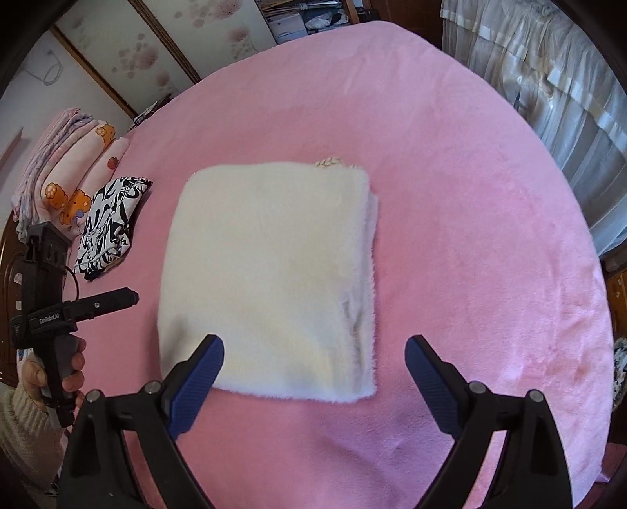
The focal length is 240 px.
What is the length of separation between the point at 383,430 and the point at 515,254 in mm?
243

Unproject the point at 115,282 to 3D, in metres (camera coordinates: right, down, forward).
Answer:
(-0.497, 0.030, 0.445)

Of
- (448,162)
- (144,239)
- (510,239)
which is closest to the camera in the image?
(510,239)

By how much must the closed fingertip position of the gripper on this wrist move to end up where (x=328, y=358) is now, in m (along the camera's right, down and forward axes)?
(0.012, 0.048, 0.090)

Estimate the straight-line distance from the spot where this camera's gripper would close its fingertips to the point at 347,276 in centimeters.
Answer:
12.3

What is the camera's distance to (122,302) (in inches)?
6.53

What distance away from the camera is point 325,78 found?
465mm

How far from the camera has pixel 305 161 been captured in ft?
1.165

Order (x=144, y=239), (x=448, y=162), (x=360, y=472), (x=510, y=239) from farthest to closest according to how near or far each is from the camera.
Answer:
(x=144, y=239)
(x=448, y=162)
(x=510, y=239)
(x=360, y=472)

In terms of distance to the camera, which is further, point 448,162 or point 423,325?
point 448,162

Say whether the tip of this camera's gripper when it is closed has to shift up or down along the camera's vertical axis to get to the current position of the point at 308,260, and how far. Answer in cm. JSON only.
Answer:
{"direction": "up", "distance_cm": 4.7}

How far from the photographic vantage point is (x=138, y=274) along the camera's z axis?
1.324 ft

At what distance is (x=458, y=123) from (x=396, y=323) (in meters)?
0.338

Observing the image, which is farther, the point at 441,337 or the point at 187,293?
the point at 187,293

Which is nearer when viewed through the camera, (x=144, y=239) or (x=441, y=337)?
(x=441, y=337)

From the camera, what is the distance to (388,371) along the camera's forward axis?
217mm

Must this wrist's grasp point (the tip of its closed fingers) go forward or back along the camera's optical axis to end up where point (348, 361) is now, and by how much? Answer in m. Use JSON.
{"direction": "forward", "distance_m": 0.092}

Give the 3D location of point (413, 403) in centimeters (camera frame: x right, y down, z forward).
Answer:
(9.8, 13.3, 19.8)

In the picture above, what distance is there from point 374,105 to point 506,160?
0.835ft

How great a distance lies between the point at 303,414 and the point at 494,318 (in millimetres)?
228

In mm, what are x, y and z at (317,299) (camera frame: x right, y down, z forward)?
(3, 29, 235)

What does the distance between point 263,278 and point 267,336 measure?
6.2cm

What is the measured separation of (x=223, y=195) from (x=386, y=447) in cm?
37.2

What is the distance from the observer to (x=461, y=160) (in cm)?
26.7

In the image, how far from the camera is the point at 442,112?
30.6cm

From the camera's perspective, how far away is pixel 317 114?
1.312 feet

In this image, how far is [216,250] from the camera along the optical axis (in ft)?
0.903
